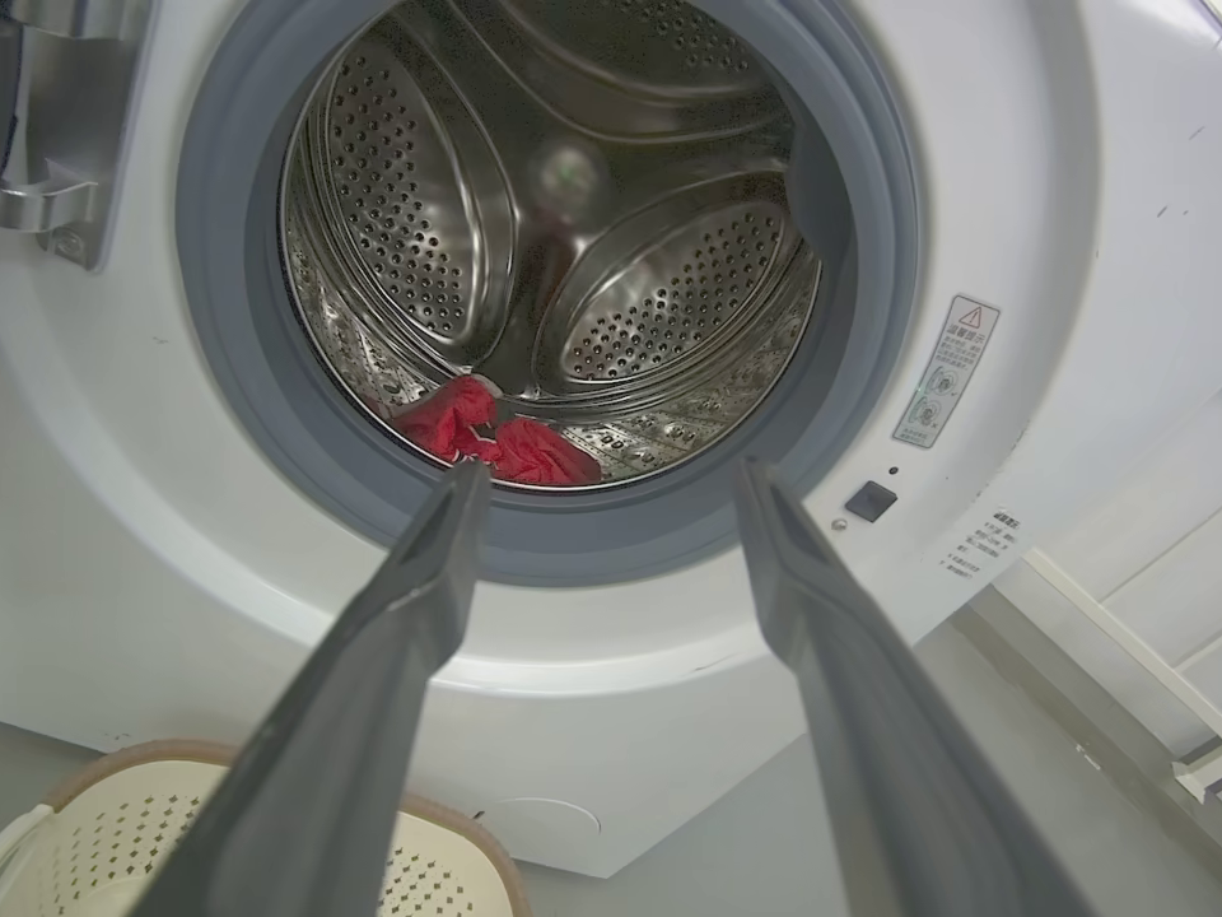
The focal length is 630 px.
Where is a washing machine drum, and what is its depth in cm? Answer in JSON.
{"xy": [551, 218], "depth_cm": 64.6}
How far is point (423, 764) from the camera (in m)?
0.455
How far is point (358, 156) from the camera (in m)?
0.620
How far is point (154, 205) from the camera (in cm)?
26.4
